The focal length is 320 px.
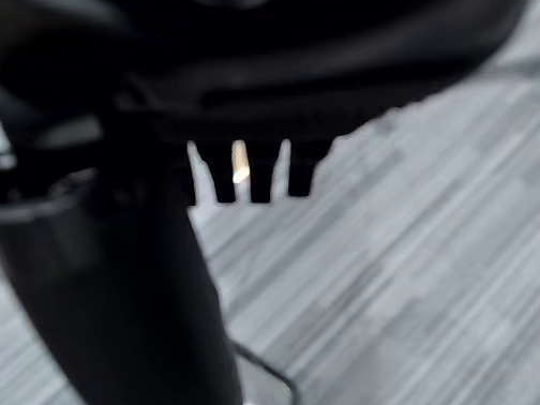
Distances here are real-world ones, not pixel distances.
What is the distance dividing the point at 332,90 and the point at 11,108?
6.0 cm

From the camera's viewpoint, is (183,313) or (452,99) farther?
(452,99)

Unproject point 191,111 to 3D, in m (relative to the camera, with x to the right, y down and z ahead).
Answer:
(-0.016, -0.018, 0.065)

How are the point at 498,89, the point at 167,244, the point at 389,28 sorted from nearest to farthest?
1. the point at 389,28
2. the point at 167,244
3. the point at 498,89

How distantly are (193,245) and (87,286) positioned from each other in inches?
1.05

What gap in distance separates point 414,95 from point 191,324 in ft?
0.253

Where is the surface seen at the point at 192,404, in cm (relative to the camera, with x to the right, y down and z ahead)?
(-2.2, 5.8, 9.2)

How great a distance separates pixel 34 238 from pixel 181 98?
0.127 ft

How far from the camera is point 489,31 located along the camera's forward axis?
58 millimetres

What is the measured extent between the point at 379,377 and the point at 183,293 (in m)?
0.591

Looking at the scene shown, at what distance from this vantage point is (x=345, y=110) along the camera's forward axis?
7.2 centimetres

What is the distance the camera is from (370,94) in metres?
0.068

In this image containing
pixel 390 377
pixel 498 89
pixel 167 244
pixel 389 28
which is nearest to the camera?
pixel 389 28

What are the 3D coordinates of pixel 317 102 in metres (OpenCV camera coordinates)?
(0.010, -0.021, 0.068)

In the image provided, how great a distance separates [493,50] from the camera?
0.215 feet

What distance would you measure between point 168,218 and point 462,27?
67 mm

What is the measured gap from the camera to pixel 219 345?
97 mm

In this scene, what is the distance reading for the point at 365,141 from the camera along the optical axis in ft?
2.405

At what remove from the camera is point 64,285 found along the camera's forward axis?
6.5cm

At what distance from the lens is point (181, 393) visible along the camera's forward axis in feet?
0.288

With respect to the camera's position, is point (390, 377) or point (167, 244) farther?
point (390, 377)

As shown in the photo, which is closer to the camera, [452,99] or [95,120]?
[95,120]

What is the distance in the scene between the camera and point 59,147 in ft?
0.206
